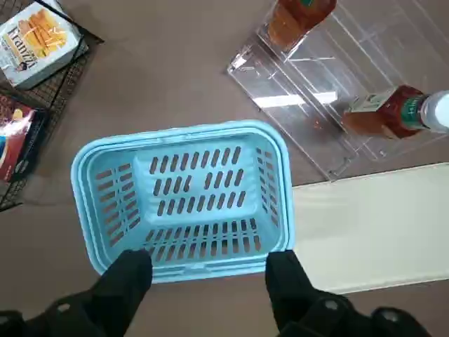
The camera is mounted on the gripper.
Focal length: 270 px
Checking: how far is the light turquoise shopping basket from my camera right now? 38.7 cm
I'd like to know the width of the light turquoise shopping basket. 32.0 cm
